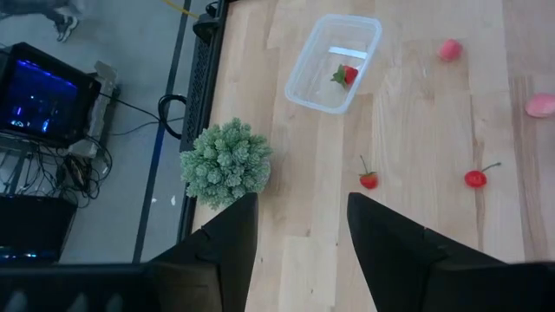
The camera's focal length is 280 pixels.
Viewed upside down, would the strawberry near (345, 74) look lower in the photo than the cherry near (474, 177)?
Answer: yes
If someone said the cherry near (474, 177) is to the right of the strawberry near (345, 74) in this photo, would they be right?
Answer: yes
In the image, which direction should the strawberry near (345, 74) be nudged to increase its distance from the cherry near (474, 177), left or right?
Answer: left
